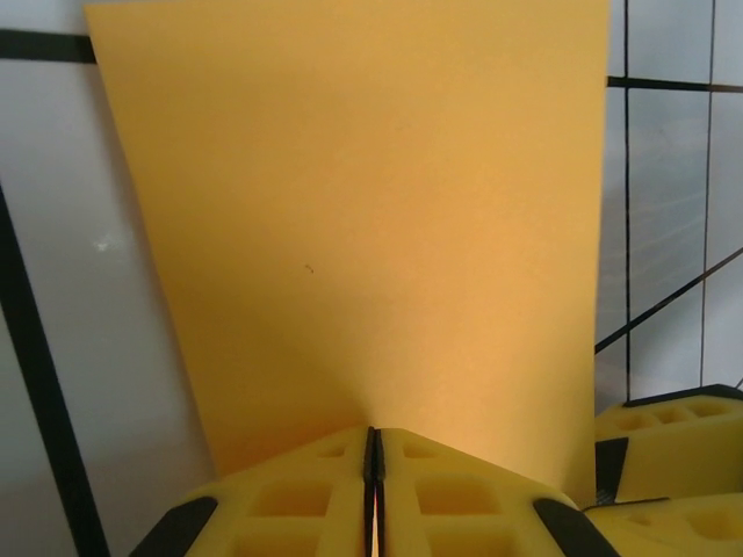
tcp to the paper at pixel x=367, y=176 along the approach axis, how far
=> About 0.9 in
Horizontal and vertical move so the jaws point at the paper?
=> Left 0.1 in, then up 2.0 in
